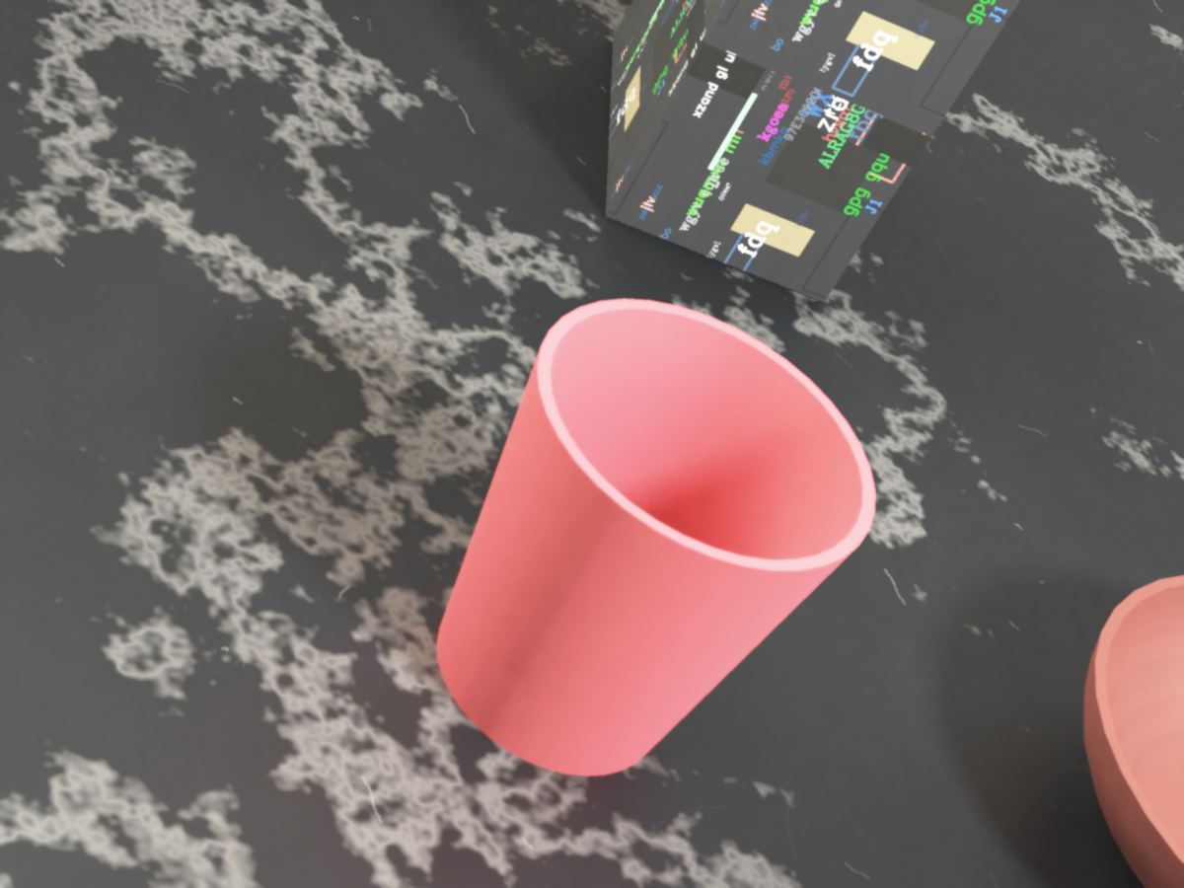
Prompt: Say the depth of the cup seen at [611, 586].
[A] 34.5 in [B] 22.0 in
Response: [B] 22.0 in

Prompt: The spot at pixel [396, 880] closer than 14 in to the lens?
[A] No [B] Yes
Response: [A] No

Prompt: closer to camera: the spot at pixel [594, 734] or the spot at pixel [1173, 583]?
[A] the spot at pixel [1173, 583] [B] the spot at pixel [594, 734]
Response: [B] the spot at pixel [594, 734]

Prompt: Depth ordering question: the spot at pixel [712, 210] in front of the spot at pixel [323, 624] relative to the camera?
[A] No [B] Yes
Response: [A] No

Prompt: Tell me how far it is between the cup seen at [611, 586] and the spot at pixel [1173, 583].
[A] 4.8 in [B] 7.7 in [C] 3.0 in
Response: [B] 7.7 in

Prompt: Tell me how far into the scene the spot at pixel [924, 21] sits, measured from the camera.
[A] 40.7 in [B] 57.9 in [C] 28.6 in [D] 82.3 in
Response: [C] 28.6 in

Prompt: Estimate the distance from the camera to the spot at pixel [90, 135].
[A] 61.5 in [B] 41.0 in [C] 18.3 in [D] 27.4 in
Response: [D] 27.4 in

